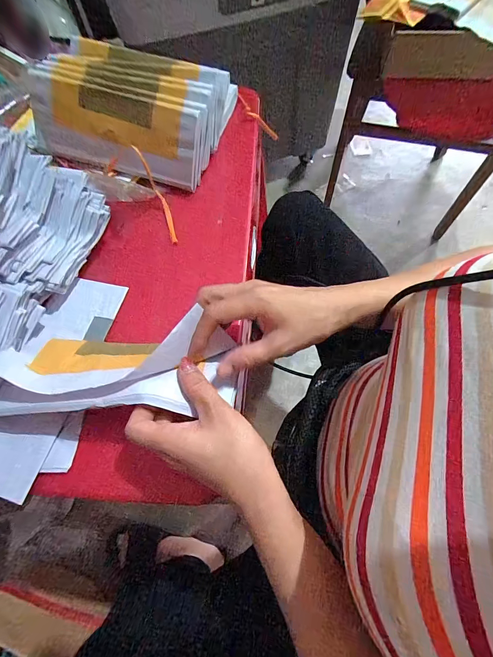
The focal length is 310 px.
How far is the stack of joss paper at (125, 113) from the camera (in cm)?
44.2
